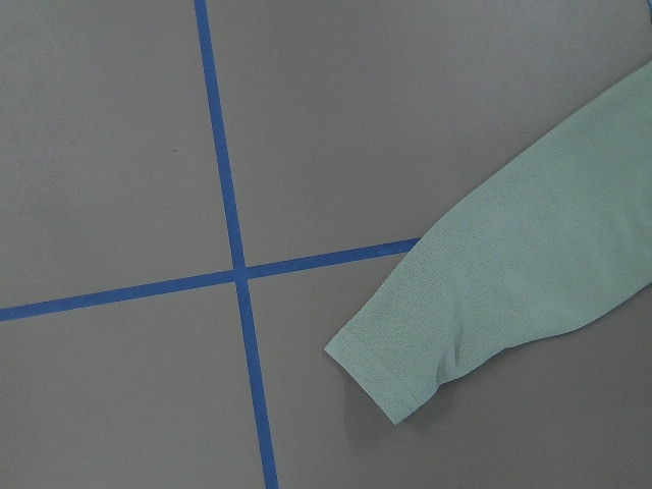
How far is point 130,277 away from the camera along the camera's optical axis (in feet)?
1.258

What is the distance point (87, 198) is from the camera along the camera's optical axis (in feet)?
1.287

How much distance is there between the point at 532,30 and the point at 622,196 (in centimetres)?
16.5

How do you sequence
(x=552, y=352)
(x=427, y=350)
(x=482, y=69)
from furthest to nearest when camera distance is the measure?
(x=482, y=69)
(x=552, y=352)
(x=427, y=350)

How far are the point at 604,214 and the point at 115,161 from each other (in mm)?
410

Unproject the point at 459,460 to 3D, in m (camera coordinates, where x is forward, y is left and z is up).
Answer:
(0.367, -0.103, -0.166)

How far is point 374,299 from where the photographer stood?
0.380m

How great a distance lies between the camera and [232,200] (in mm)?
394

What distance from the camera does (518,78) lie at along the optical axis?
1.351 feet

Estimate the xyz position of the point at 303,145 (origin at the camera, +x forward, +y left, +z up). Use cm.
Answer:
(40.1, 2.0, 8.6)

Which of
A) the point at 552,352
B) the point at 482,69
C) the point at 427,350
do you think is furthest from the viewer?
the point at 482,69

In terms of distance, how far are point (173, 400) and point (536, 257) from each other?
31.2cm

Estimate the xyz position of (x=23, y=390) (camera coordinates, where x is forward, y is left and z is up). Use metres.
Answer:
(0.370, 0.237, -0.113)

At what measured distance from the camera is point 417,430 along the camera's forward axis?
370 mm

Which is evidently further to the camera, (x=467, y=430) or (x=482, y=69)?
(x=482, y=69)

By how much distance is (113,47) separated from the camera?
411 millimetres

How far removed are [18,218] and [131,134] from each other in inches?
4.51

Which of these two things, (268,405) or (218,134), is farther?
(218,134)

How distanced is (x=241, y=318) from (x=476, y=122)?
0.842 feet

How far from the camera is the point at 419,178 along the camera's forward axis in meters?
0.398

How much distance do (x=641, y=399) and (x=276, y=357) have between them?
0.292 m

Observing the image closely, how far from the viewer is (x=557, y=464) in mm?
368

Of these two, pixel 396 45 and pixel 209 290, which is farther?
pixel 396 45
